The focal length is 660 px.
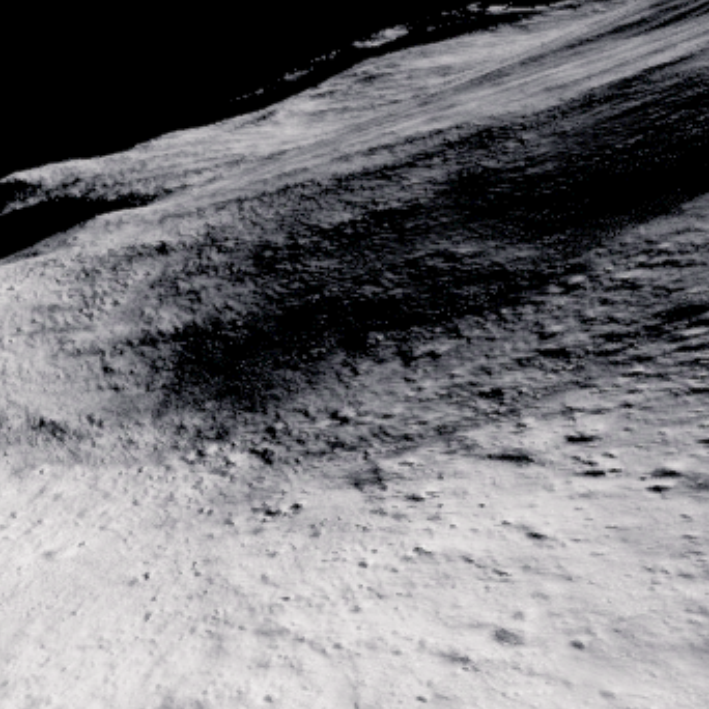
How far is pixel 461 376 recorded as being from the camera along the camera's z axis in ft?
106

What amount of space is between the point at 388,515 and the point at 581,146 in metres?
47.6

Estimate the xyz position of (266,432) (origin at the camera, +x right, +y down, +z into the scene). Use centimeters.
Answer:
(-515, 451, 3798)

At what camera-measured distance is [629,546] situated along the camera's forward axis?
13794mm

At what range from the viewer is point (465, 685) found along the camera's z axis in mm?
10937

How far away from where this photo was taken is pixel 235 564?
2125cm

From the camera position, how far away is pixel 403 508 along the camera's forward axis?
20879 millimetres

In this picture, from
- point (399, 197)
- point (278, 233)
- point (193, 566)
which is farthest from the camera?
point (278, 233)

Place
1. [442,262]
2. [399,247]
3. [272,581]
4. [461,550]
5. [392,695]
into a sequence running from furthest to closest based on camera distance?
[399,247] > [442,262] > [272,581] > [461,550] > [392,695]

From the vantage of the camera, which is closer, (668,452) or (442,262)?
(668,452)

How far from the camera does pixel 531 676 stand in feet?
34.9

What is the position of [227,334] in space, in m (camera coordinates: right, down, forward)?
(-10.92, -1.62, 55.83)

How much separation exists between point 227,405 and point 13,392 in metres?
21.5

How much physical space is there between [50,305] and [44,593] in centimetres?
5601

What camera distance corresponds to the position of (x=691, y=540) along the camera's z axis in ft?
43.1

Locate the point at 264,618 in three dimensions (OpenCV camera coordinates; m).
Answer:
(-2.25, 6.52, 16.18)

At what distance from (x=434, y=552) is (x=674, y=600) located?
254 inches

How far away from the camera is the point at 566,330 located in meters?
31.4

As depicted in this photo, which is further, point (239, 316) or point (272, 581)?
point (239, 316)

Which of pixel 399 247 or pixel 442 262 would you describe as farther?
pixel 399 247

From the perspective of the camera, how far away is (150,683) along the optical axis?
47.0 feet

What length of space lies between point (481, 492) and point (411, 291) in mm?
29575

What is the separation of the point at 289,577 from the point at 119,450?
28650mm
